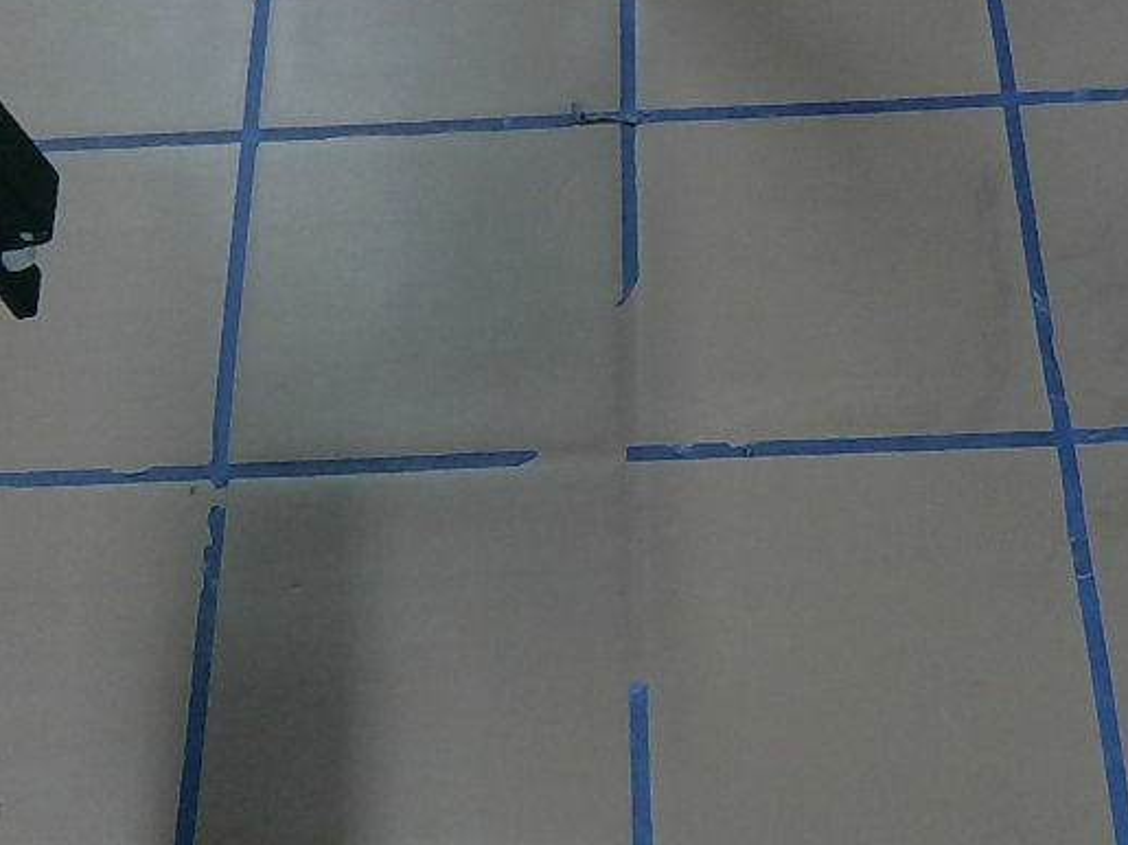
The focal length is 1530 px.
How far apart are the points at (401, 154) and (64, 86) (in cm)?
24.0
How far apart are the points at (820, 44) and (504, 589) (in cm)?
42.0
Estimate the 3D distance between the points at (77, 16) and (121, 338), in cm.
25.9
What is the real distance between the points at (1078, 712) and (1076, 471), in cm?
14.1
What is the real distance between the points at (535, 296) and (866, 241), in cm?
20.5
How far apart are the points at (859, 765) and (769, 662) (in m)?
0.072
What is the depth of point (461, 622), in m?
0.847
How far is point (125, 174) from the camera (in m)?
0.989
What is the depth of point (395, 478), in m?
0.886
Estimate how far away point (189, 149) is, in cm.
99.2
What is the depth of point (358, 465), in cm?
89.4
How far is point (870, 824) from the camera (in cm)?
79.1
